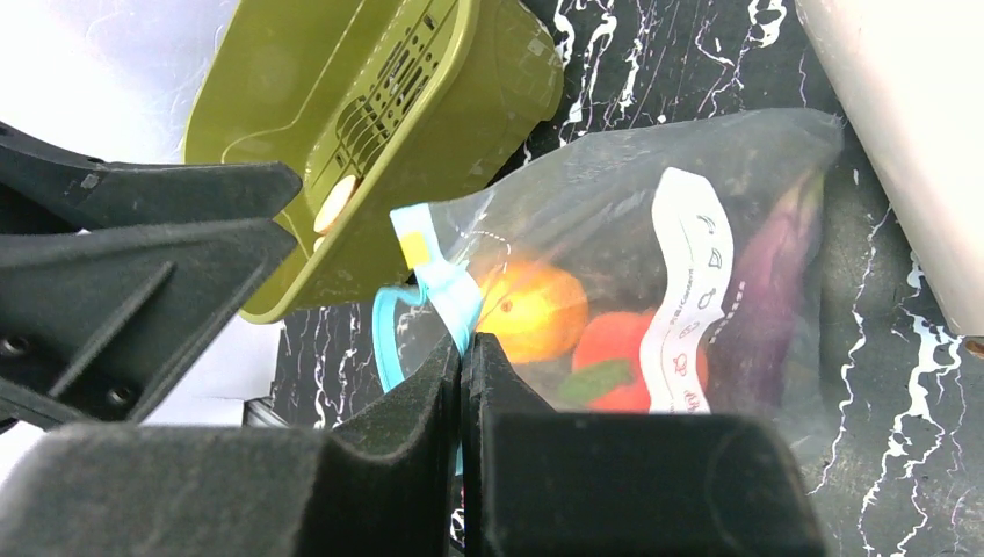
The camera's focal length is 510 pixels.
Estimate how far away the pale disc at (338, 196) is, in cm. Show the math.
Physical size ~ 7.5 cm
Opposite edges: (317, 232), (352, 175)
Size in pixels = sqrt((352 - 317)**2 + (232 - 175)**2) = 67 px
Depth = focal length * physical size / size in pixels = 510 * 7.5 / 67 = 57.1 cm
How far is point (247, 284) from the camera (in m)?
0.161
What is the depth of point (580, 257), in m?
0.189
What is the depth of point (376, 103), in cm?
57.6
